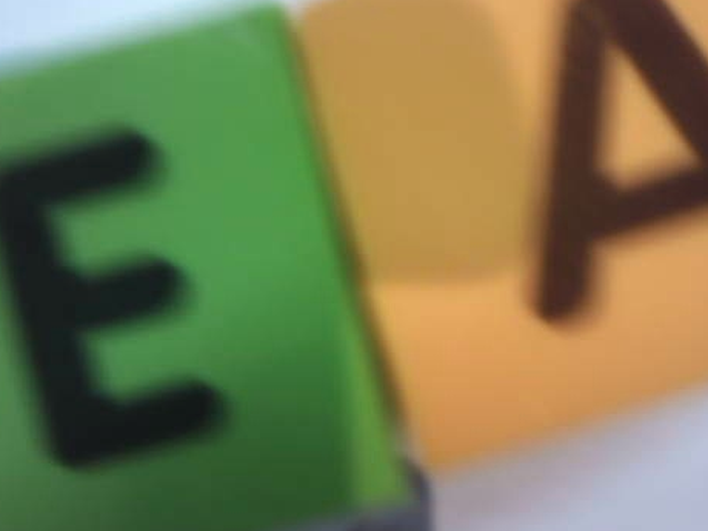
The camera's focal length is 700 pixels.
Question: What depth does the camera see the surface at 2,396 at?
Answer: 6.6 centimetres

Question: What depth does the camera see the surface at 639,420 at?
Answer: 11.5 centimetres

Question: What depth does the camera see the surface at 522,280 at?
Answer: 6.3 centimetres

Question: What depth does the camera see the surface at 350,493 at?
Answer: 6.5 centimetres

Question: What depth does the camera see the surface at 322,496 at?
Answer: 6.5 centimetres

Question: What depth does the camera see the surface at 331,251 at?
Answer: 6.2 centimetres

